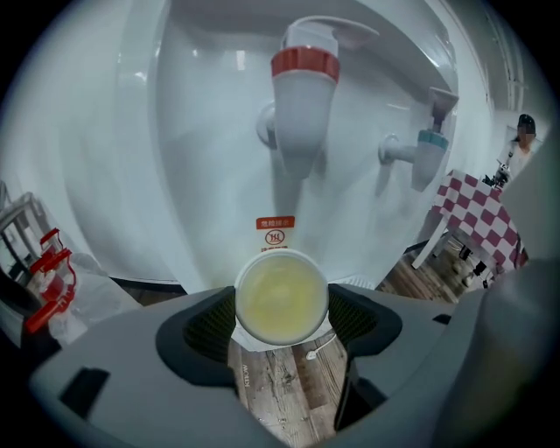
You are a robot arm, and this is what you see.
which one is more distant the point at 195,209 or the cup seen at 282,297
cup seen at 282,297

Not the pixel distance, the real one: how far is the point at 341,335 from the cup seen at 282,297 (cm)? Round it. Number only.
6

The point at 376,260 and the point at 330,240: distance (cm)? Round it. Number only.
10

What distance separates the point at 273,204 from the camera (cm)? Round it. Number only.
9

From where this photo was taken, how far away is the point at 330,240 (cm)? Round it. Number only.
13

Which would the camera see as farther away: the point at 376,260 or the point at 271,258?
point at 376,260

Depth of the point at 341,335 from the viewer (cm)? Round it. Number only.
7

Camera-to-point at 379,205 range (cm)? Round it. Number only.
12

